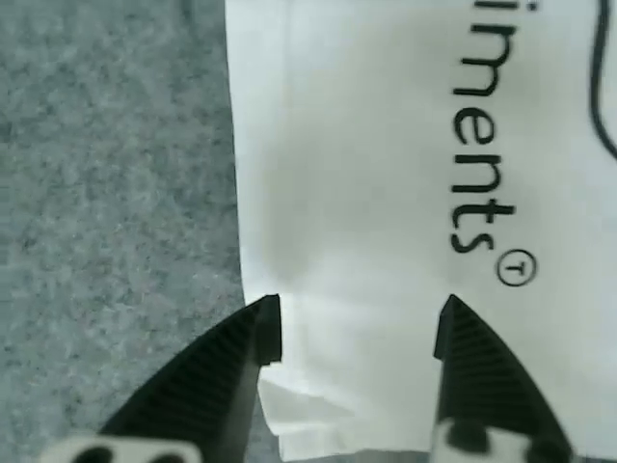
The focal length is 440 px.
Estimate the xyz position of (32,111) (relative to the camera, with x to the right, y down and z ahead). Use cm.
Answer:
(-8.8, -3.8, 14.4)

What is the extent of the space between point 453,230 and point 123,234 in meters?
0.119

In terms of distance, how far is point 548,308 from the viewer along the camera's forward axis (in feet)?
0.538

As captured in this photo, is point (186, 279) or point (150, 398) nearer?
point (150, 398)

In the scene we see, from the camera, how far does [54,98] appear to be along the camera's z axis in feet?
0.471

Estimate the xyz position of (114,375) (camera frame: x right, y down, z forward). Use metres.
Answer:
(-0.071, 0.056, 0.169)

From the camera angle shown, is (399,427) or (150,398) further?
(399,427)

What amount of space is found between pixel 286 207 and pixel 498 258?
81 mm

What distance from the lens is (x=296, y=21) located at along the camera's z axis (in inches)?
5.70

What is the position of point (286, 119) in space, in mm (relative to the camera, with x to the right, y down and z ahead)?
(-5, -38, 151)

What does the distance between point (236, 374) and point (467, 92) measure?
12.3 cm

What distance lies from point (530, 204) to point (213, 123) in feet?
0.383

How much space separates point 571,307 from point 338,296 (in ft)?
0.283

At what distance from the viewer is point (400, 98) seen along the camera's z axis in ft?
0.504

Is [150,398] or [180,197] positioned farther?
[180,197]

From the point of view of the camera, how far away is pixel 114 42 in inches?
5.51

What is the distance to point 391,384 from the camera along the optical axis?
0.545 ft

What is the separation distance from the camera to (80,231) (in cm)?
15.5

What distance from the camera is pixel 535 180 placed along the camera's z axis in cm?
15.9

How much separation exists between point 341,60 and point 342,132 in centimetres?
2.4

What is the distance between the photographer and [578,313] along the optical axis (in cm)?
16.3
